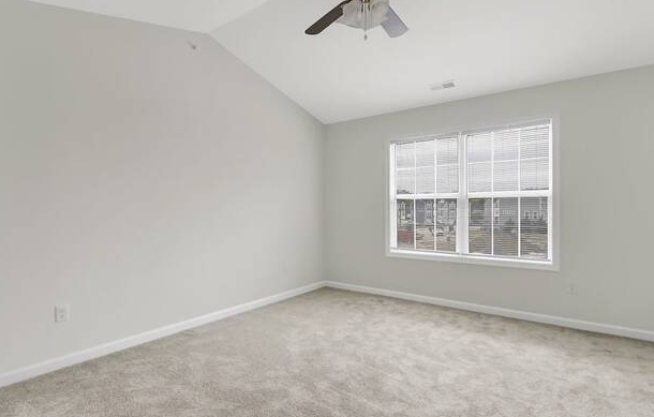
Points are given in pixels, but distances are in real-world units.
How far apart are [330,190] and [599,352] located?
3.51 metres

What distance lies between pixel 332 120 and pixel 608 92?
3.11 meters

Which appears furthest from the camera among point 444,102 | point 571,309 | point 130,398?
point 444,102

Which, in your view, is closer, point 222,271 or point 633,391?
point 633,391

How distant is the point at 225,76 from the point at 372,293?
10.7ft

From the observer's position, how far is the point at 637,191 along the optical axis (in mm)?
3271

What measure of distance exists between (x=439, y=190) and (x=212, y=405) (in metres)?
3.43

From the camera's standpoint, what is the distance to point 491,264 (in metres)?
4.03

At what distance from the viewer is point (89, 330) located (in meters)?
2.85

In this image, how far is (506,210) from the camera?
13.2 ft

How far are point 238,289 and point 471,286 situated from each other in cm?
265

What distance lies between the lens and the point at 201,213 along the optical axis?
367cm

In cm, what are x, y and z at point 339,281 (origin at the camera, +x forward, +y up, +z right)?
(527, -106, 18)

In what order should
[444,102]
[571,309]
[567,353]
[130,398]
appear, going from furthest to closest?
[444,102] → [571,309] → [567,353] → [130,398]

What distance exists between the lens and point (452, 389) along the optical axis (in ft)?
7.81

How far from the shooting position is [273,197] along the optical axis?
14.9ft

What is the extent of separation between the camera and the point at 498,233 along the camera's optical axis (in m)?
4.09

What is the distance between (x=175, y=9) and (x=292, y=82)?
5.39 ft

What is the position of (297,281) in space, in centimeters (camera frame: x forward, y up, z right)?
(491, -99, -40)

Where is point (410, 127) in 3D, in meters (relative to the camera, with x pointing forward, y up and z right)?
(4.62, 1.03, 1.05)

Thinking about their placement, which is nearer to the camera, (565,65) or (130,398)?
(130,398)

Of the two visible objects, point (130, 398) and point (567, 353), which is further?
point (567, 353)

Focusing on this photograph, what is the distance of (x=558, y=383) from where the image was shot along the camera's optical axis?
2.47 m
